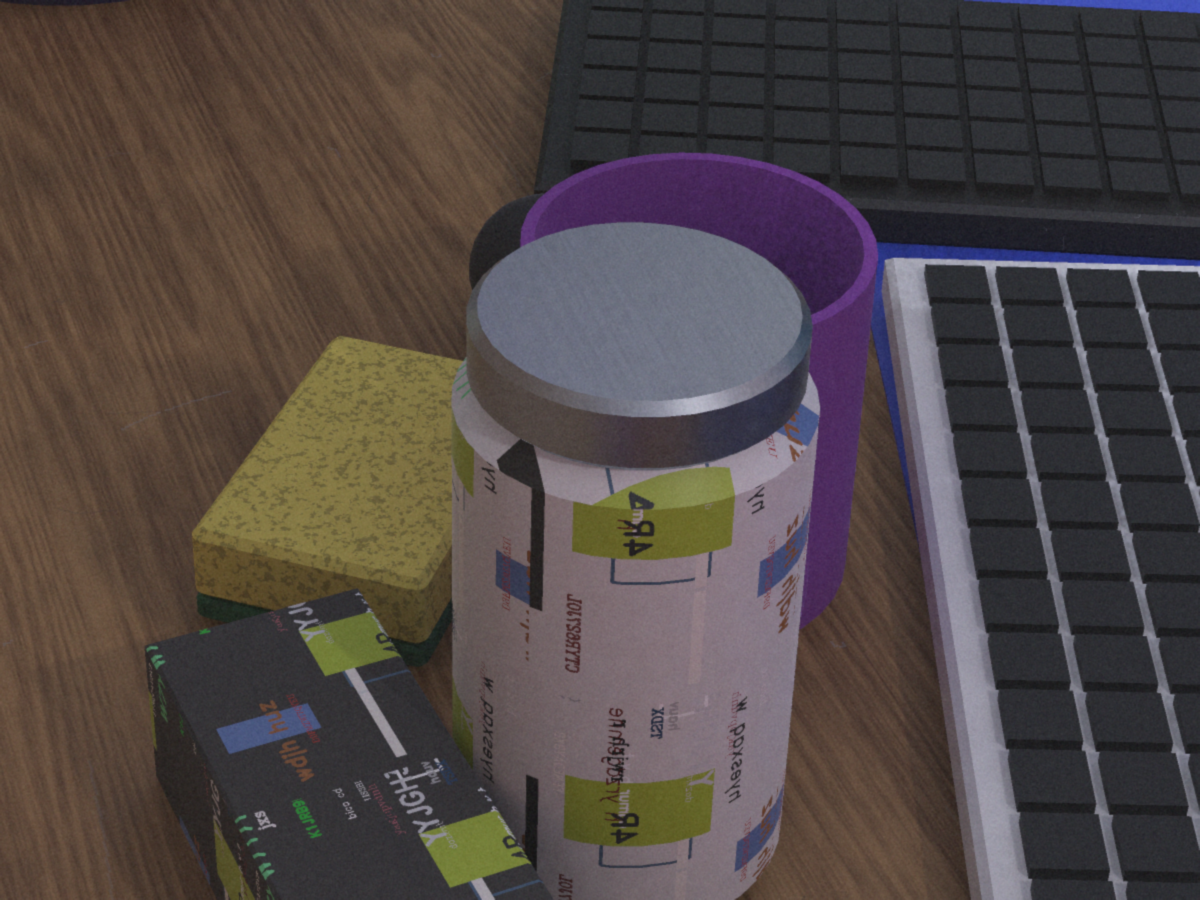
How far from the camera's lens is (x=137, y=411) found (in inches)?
26.92

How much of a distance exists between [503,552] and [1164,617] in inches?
7.16

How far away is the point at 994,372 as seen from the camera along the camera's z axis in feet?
2.221

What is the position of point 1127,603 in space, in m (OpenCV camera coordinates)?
(0.118, 0.034, 0.604)

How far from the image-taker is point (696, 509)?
475 millimetres

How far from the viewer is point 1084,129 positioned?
2.557ft

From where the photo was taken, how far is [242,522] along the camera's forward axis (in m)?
0.607

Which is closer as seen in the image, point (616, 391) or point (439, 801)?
point (616, 391)

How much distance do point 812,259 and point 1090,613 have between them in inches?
4.06

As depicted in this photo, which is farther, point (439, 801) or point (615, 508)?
point (439, 801)

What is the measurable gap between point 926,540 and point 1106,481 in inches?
1.87

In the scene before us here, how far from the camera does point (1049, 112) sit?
0.787 m

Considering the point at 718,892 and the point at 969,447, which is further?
the point at 969,447

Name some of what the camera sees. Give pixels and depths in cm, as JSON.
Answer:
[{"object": "jar", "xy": [632, 555], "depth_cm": 47.9}]

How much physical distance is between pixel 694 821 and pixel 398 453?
145 millimetres

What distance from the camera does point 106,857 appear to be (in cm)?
55.6

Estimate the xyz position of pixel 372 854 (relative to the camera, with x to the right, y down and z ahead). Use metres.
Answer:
(-0.043, 0.076, 0.505)

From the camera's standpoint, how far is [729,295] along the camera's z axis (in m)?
0.493
